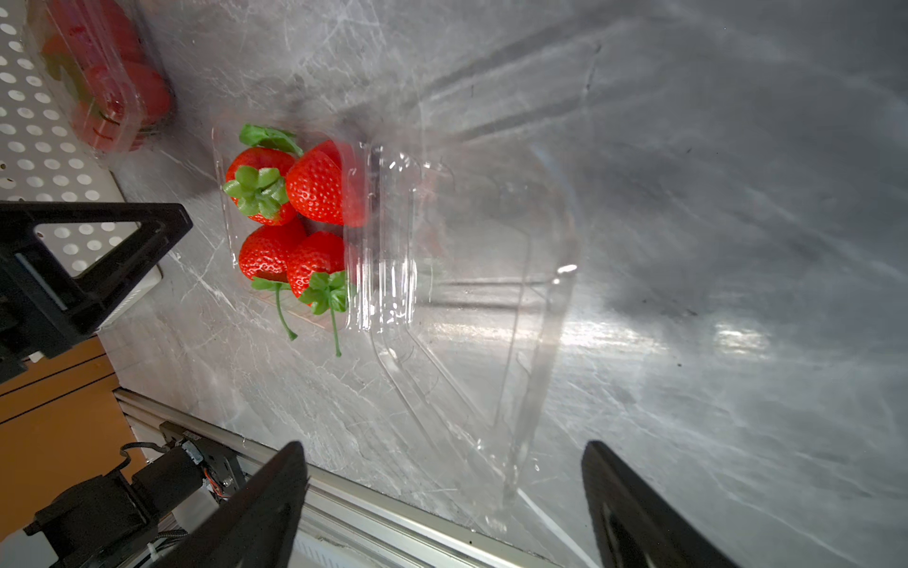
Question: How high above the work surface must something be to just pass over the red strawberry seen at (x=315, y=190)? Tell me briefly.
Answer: It reaches 0.037 m.

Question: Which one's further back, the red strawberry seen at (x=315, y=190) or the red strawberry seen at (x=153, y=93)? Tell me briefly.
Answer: The red strawberry seen at (x=153, y=93) is the farther one.

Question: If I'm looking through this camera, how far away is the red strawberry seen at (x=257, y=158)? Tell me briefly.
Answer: 0.164 m.

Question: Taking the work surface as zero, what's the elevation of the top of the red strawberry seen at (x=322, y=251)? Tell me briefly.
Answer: It reaches 0.037 m.

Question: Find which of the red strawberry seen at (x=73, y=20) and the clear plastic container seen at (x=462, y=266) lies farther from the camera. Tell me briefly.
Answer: It's the red strawberry.

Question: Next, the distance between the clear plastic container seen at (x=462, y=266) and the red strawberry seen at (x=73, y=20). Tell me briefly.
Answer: roughly 0.280 m

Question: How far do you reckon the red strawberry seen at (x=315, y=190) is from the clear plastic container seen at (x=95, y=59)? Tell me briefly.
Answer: Approximately 0.190 m.

